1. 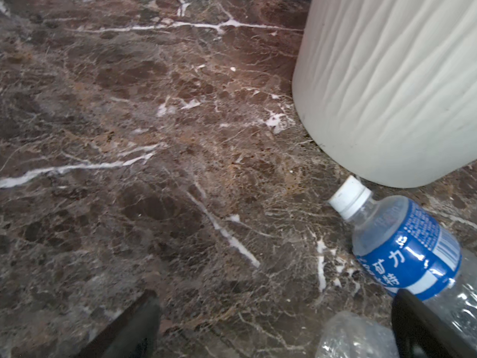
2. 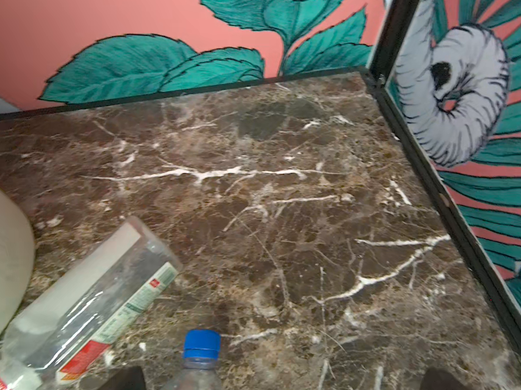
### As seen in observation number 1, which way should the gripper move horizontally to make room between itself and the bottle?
left

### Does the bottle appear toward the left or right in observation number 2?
left

